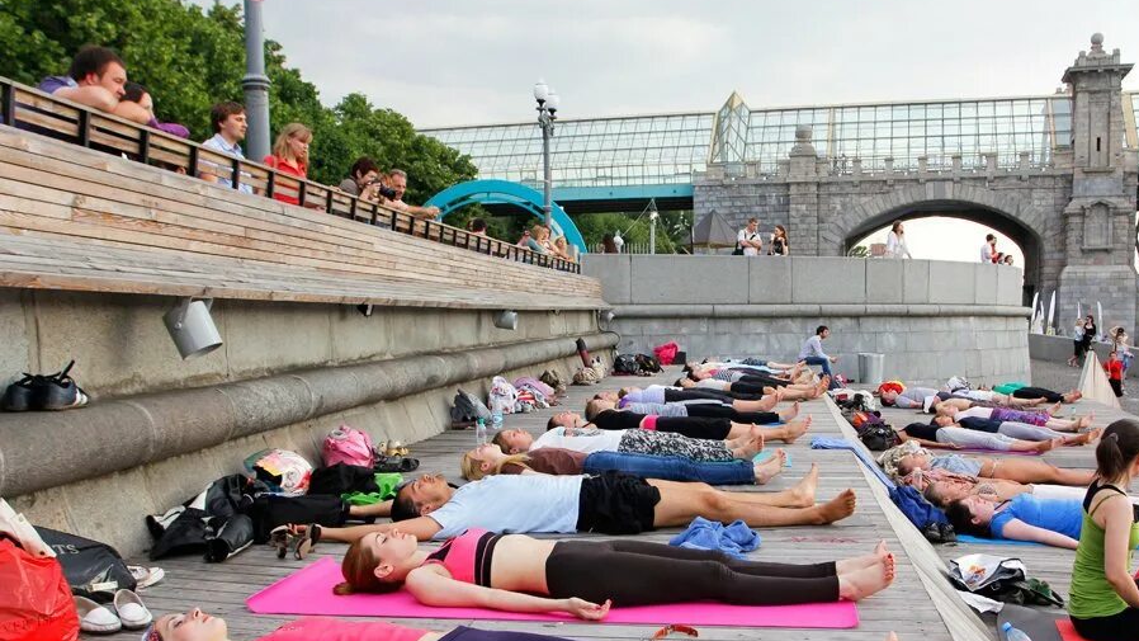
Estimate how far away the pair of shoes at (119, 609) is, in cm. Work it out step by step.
Opposite edges: (79, 624), (152, 614)
Actual span ≈ 31.5 cm
Apparent span = √((152 - 79)² + (624 - 614)²) = 74 px
Focal length ≈ 1030 px
Depth = focal length × actual span / apparent span = 1030 × 31.5 / 74 = 438.4 cm
